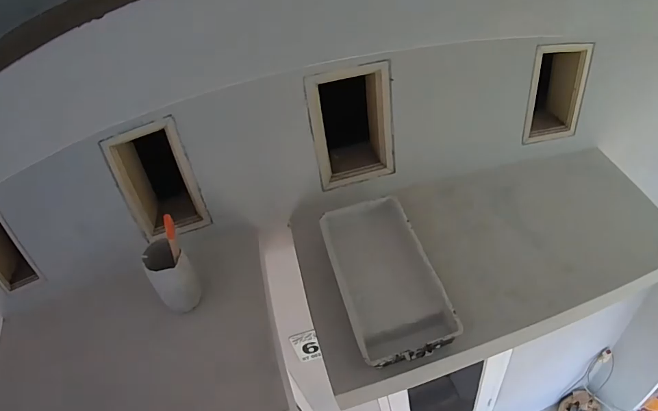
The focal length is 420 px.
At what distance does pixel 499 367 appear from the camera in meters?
1.64

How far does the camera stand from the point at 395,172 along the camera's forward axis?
86.5cm

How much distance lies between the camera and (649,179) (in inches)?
38.84

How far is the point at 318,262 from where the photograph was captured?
29.15 inches

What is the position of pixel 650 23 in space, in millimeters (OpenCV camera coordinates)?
(325, -214, 328)

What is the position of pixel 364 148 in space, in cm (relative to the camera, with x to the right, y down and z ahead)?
(7.3, -11.9, 88.2)

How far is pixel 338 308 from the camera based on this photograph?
0.66 meters

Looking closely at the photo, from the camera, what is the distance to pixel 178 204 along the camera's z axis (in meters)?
0.85

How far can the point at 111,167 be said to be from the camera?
27.73 inches

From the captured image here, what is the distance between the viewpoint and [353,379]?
0.58 m

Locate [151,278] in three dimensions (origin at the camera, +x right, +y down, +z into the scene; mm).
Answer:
(-318, 114, 684)

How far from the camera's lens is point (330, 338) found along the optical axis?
640 mm
